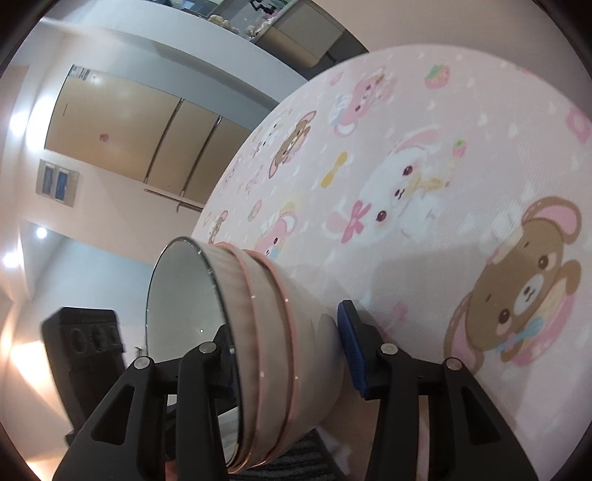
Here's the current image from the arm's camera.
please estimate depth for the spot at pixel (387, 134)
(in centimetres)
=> 14.2
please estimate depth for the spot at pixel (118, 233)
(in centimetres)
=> 154.4
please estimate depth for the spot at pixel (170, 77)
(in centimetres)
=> 110.6
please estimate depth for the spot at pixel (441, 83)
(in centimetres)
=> 10.9
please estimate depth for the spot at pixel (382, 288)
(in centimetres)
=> 11.6
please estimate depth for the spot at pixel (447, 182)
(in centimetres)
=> 10.0
